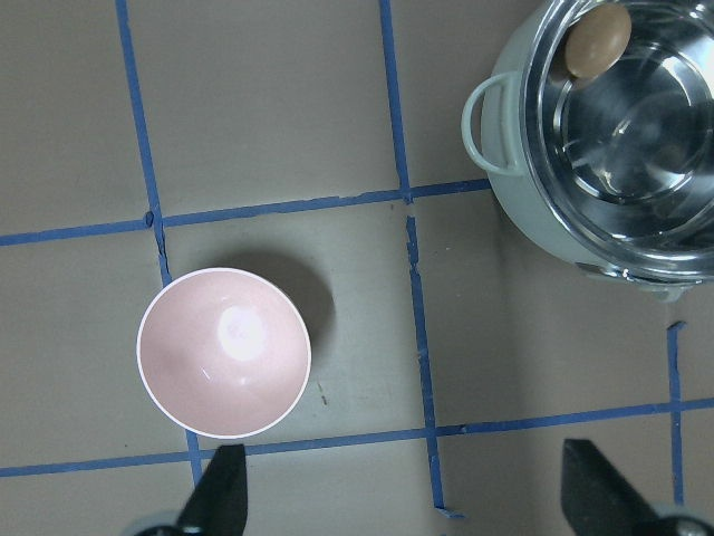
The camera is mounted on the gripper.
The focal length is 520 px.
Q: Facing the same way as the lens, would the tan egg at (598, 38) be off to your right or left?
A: Right
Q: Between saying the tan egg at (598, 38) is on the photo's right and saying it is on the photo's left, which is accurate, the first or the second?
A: The first
